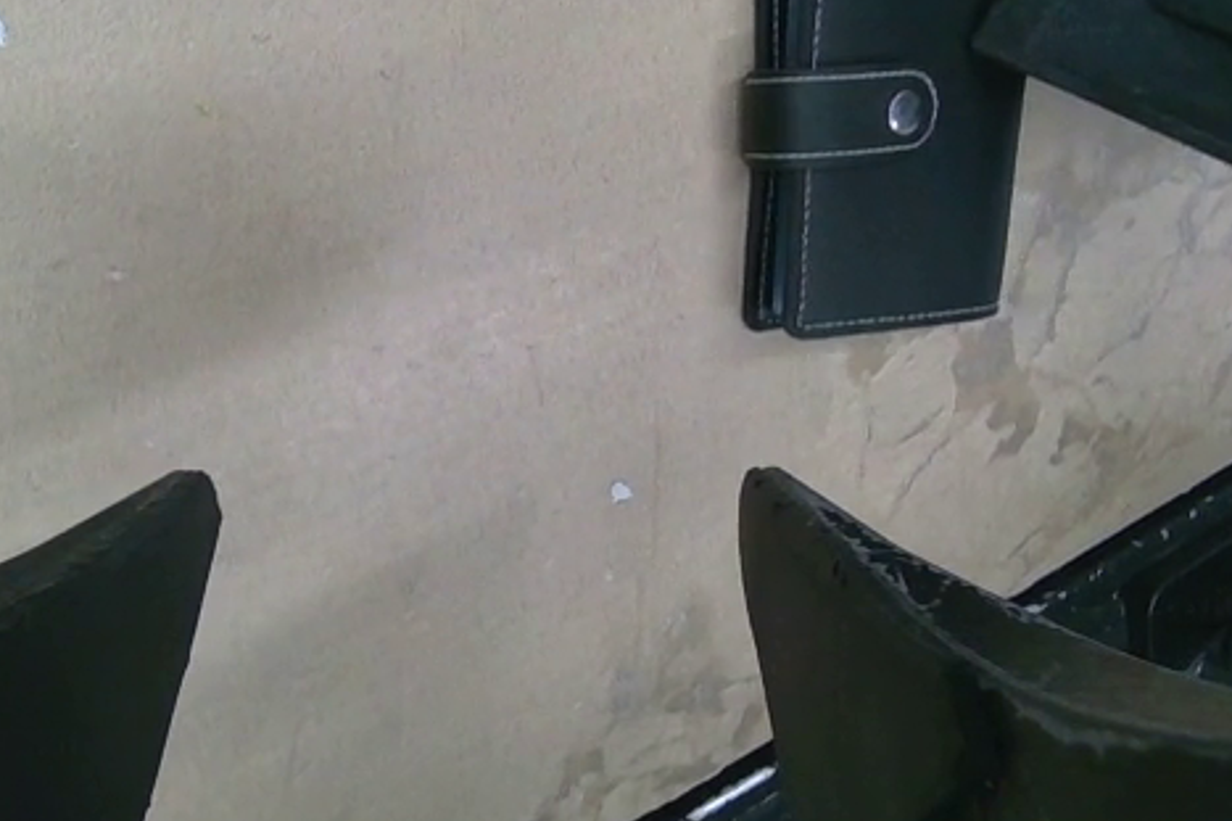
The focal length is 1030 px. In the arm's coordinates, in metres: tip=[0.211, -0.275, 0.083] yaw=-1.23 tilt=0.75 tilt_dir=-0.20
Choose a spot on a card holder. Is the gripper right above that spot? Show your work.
Card holder: pixel (877, 128)
Where the gripper would land: (336, 375)
Error right in the image ≈ 0.121 m
Error up in the image ≈ 0.050 m
Image right, in the arm's axes = (cos(yaw), sin(yaw)) = (cos(-1.23), sin(-1.23)) = (0.334, -0.942)
Image up, in the arm's axes = (-sin(yaw), cos(yaw)) = (0.942, 0.334)
Move = error right × image right + error up × image up = 0.121 × (0.334, -0.942) + 0.050 × (0.942, 0.334) = (0.088, -0.097) m
Goal = tip + move = (0.211, -0.275) + (0.088, -0.097) = (0.299, -0.372) m
Length of the move = √(0.088² + (-0.097)²) = 0.131 m
Lined up (within 0.02 m)? 0.131 ≥ 0.02, so no
